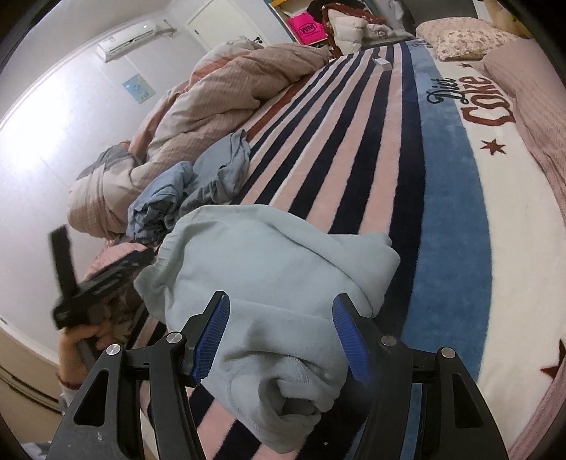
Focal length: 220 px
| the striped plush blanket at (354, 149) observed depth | 27.8 centimetres |
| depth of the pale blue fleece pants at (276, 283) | 17.2 centimetres |
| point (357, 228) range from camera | 20.2 centimetres |
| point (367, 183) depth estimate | 22.8 centimetres |
